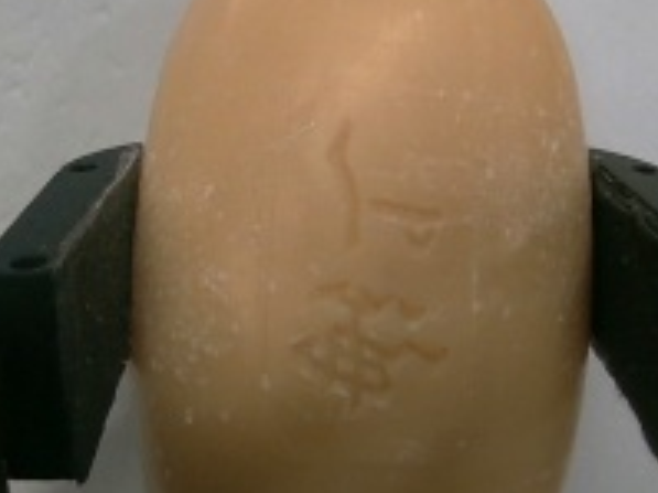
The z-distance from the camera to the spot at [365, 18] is 83 mm.
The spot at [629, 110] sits 130 mm from the camera.
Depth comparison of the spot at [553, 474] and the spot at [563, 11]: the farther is the spot at [563, 11].
